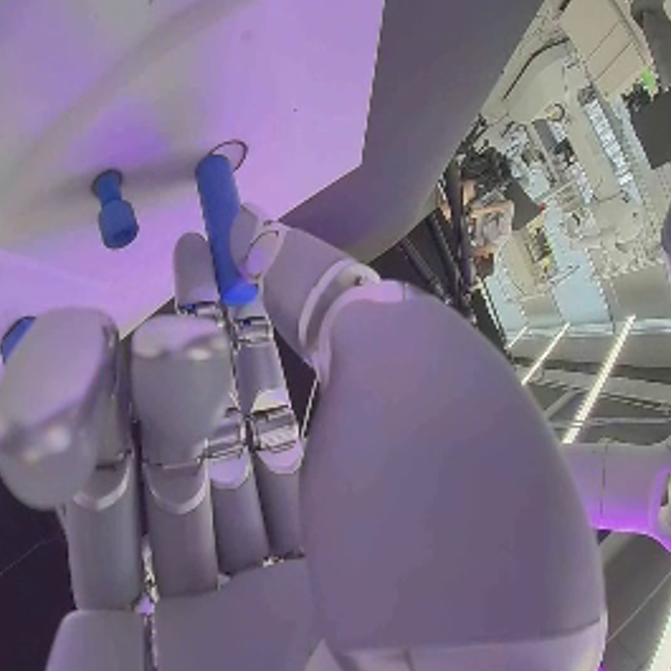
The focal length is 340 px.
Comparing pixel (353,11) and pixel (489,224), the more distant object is pixel (489,224).
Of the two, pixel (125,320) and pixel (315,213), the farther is pixel (315,213).
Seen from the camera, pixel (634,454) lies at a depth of 12.7 in.
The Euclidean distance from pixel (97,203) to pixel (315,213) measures 7.5 in.
